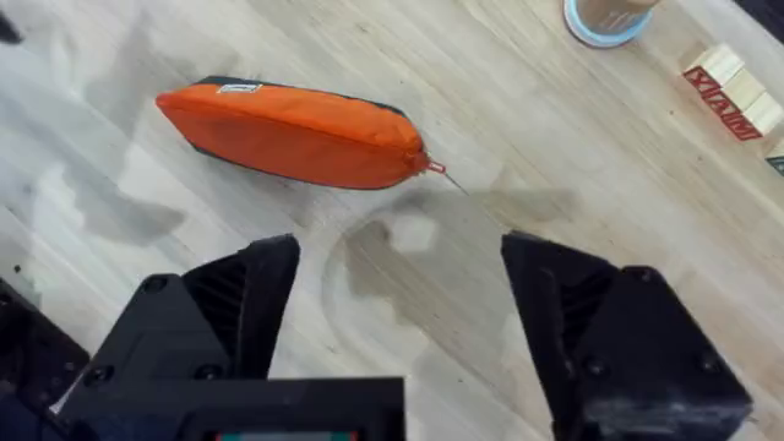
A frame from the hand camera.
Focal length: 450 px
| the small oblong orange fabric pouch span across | 8.0 cm. |
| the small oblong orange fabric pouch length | 23.2 cm. |
